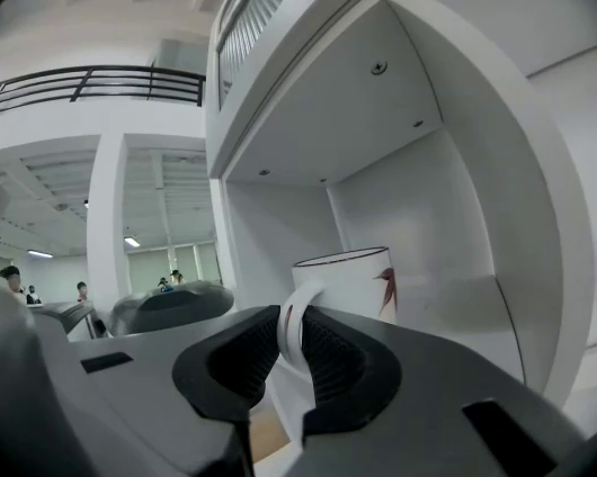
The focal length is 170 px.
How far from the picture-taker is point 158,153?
1446 millimetres

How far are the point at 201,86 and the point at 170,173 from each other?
1.316m

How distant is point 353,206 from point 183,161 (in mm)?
2322

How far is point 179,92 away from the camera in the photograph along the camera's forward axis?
4.737 feet

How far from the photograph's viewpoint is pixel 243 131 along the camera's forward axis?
0.529 ft

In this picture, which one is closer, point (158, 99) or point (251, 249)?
point (251, 249)

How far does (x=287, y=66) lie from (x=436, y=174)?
0.862 ft

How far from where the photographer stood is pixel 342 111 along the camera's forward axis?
140 mm

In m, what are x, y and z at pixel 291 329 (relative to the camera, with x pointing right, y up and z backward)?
(-0.005, -0.058, -0.103)

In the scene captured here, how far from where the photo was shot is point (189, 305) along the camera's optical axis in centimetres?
51.5

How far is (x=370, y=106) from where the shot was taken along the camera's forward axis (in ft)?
0.443

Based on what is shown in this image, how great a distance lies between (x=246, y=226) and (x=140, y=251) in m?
6.696

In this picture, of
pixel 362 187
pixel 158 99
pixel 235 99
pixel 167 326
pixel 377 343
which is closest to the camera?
pixel 377 343

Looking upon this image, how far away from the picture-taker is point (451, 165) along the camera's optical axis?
7.70 inches

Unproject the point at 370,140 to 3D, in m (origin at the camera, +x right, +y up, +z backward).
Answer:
(0.100, 0.135, -0.202)

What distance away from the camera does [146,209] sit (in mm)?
2539

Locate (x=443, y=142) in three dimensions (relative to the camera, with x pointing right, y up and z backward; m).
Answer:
(0.228, 0.145, -0.193)

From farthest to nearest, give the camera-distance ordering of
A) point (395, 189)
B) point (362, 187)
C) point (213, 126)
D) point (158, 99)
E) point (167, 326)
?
point (158, 99), point (167, 326), point (362, 187), point (395, 189), point (213, 126)

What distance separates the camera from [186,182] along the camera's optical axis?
225.2cm

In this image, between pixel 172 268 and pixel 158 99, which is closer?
pixel 158 99

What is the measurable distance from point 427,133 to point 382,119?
0.118 meters

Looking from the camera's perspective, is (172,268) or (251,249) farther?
(172,268)

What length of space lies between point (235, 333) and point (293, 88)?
168mm
